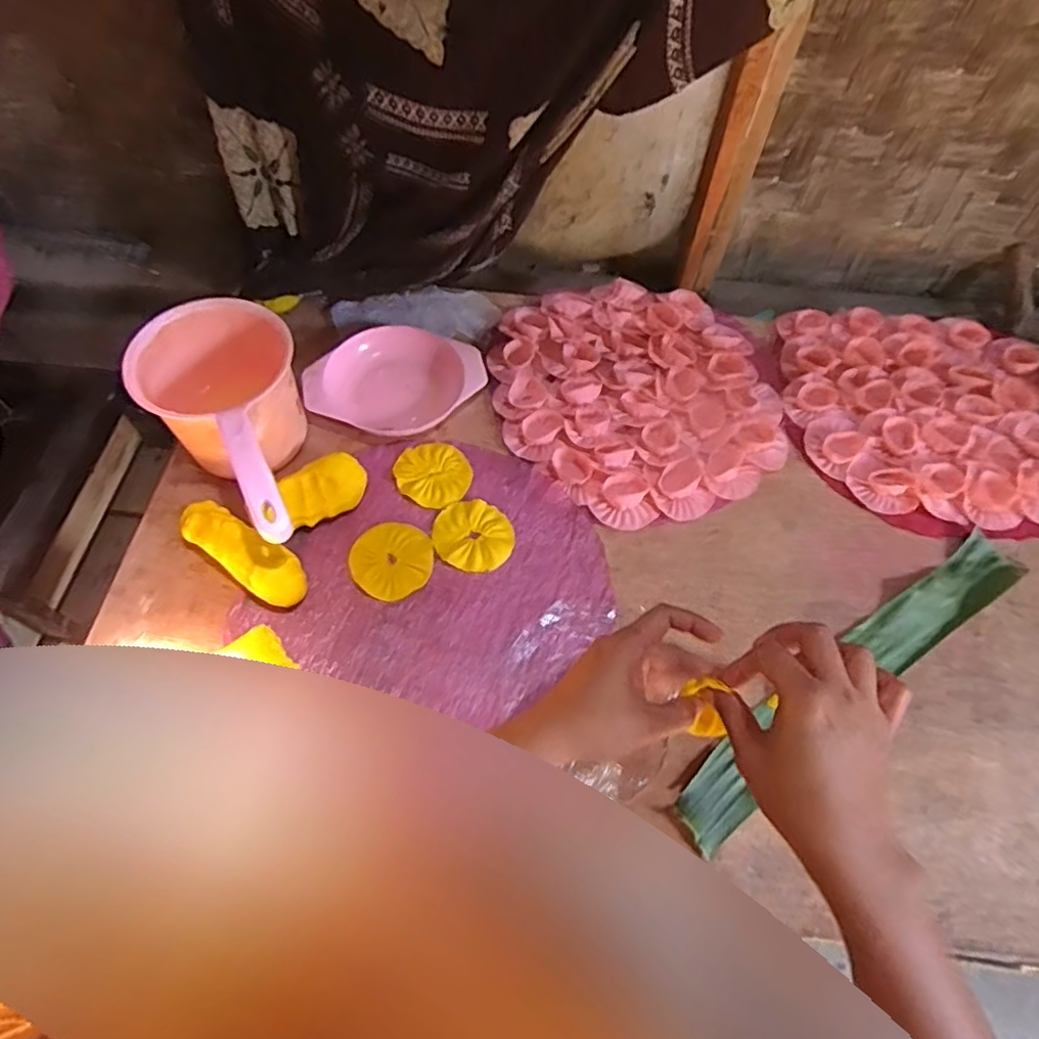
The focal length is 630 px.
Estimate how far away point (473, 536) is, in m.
0.621
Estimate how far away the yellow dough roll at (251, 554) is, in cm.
58.6
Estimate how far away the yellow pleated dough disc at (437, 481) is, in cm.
65.5
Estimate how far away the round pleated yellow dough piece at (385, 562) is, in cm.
60.0
